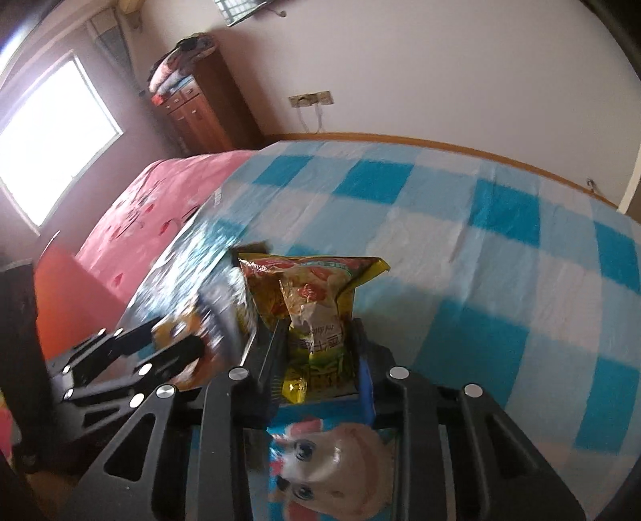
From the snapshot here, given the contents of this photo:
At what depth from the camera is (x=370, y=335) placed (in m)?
0.13

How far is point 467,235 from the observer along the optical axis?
141 millimetres

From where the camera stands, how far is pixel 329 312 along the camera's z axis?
0.321 feet

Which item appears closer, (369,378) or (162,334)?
(369,378)

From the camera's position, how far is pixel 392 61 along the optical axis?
2.704 ft

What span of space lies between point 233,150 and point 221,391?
2.02 metres

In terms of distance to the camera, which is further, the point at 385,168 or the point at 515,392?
the point at 385,168

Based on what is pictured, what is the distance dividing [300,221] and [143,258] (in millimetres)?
536

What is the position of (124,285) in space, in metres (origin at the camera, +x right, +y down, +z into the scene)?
(-0.508, 0.052, 0.479)

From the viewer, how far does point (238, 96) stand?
1521 mm

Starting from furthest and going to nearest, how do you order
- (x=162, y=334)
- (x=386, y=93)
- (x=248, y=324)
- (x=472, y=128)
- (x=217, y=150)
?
(x=217, y=150) > (x=386, y=93) > (x=472, y=128) > (x=162, y=334) > (x=248, y=324)

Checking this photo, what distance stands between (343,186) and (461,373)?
0.17m

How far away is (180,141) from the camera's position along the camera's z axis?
81.38 inches

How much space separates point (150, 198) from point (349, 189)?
848mm

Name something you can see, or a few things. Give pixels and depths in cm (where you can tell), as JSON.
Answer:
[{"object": "orange bin", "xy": [64, 305]}, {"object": "yellow snack bag", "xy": [312, 305], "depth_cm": 9.6}, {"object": "white cartoon animal", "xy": [332, 456], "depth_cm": 7.0}]

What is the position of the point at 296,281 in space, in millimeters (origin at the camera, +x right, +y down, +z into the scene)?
(-11, 7, 102)

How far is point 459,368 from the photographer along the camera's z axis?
10.2cm

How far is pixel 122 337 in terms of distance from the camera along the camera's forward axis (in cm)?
14.1
